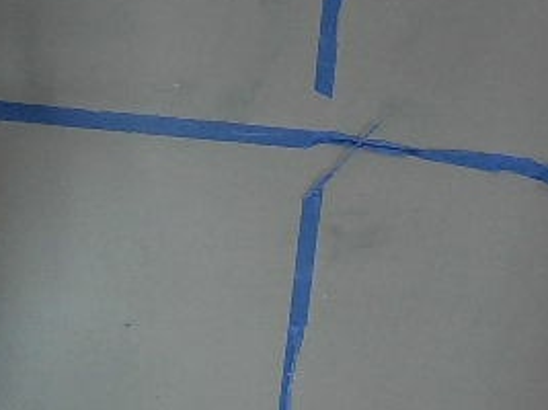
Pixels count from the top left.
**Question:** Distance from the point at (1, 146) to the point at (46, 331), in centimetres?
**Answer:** 10.1 cm

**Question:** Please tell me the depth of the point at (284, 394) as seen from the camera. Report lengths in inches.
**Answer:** 20.3 in

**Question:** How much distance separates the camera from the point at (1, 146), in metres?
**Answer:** 0.496 m

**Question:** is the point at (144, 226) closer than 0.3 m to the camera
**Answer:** no

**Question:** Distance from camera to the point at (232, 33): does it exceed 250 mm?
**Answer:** yes

